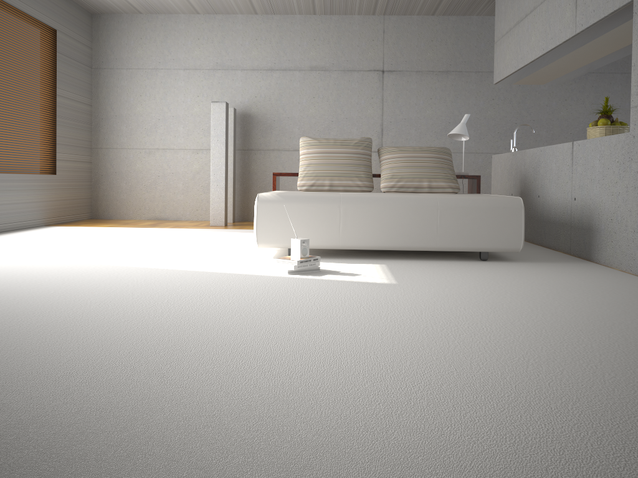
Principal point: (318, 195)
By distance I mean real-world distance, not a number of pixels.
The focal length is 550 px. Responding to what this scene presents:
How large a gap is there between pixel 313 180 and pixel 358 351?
370cm

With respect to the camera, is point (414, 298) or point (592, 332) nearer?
point (592, 332)

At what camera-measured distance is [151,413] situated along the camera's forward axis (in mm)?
1461

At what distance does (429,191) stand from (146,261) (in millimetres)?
2824

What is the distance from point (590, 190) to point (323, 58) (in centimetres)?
481

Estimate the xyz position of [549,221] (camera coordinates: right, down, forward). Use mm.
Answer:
(2266, 258, 5406)

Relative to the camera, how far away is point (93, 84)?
27.7 feet

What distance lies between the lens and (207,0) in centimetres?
774

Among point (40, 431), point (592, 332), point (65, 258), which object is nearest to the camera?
point (40, 431)

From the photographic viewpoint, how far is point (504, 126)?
27.2ft

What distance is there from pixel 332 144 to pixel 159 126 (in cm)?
367

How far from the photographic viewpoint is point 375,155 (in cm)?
834

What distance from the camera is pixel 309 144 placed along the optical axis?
5.91 meters

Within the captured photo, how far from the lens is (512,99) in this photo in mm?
8270

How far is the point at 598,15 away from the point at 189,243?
4148 millimetres

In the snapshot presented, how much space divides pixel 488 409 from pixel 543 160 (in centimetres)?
456

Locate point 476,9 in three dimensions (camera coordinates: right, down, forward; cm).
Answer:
(227, -268, 793)

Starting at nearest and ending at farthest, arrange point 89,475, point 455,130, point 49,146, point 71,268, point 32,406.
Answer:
point 89,475
point 32,406
point 71,268
point 455,130
point 49,146

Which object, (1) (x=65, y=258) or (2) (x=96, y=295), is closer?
(2) (x=96, y=295)

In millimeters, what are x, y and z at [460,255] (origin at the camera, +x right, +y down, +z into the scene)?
(1223, 525, 4775)

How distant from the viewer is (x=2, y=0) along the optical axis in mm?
6504

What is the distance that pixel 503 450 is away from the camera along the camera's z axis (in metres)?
1.29

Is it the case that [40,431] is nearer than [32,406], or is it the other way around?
[40,431]
